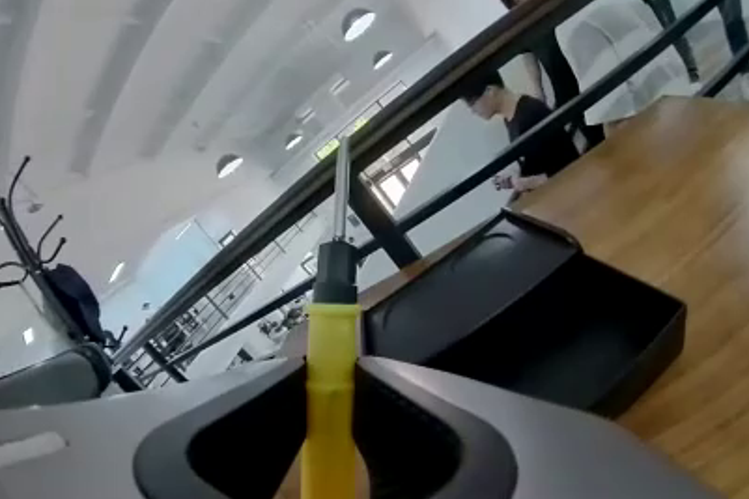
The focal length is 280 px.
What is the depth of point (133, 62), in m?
2.576
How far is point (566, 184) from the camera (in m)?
0.398
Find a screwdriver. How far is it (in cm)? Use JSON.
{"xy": [333, 387], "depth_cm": 10.0}
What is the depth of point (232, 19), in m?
2.980
